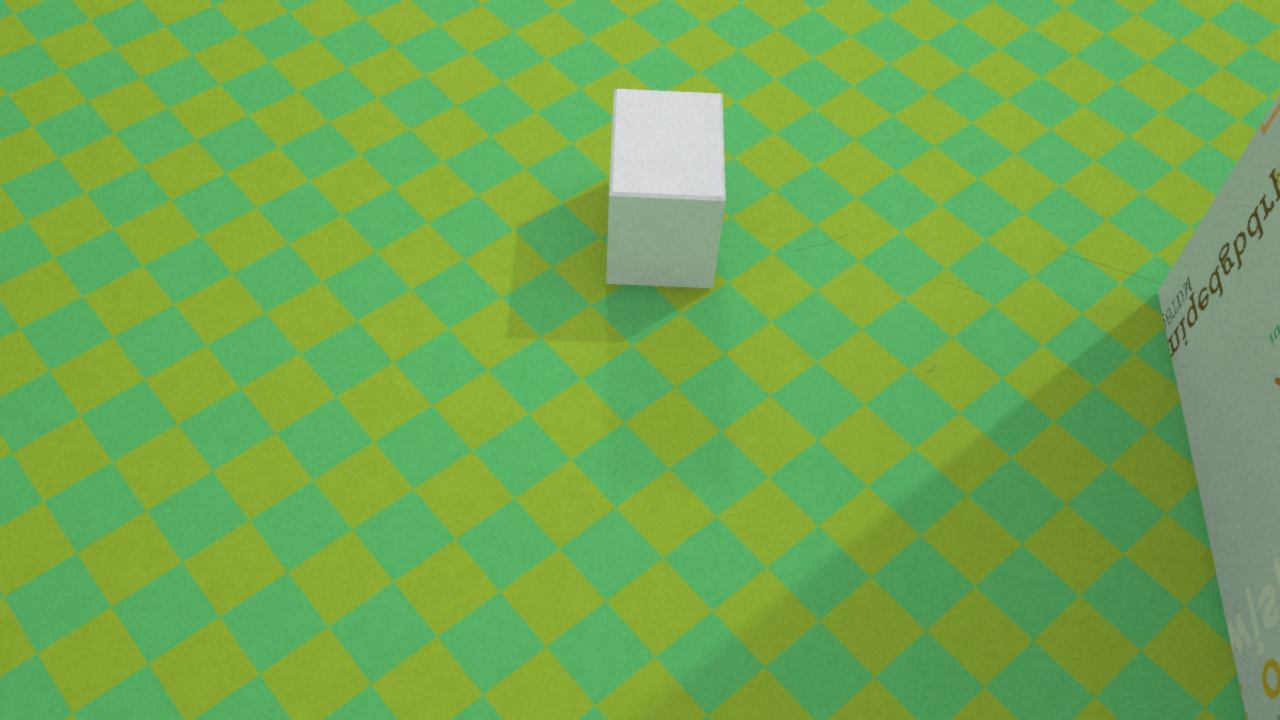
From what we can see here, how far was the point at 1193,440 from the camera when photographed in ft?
1.126

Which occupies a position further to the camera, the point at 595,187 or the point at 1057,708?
the point at 595,187

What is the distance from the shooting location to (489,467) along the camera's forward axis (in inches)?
13.07

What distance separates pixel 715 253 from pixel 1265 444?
0.508 feet

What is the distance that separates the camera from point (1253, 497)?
0.306 metres

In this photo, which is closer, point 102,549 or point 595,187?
point 102,549

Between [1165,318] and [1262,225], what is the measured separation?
0.060m

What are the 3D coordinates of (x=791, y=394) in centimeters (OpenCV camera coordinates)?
(4.4, 1.0, 35.1)

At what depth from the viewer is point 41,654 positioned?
0.296m

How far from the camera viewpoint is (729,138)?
0.412 metres

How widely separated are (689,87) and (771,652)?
0.210 m

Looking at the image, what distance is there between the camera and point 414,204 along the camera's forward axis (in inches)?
15.28

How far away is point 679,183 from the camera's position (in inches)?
13.48

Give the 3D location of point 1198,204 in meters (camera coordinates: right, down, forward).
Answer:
(0.186, -0.052, 0.403)

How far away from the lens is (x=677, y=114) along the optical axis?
35.9 centimetres

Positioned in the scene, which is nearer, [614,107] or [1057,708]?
[1057,708]

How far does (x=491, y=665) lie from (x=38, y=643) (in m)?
0.111
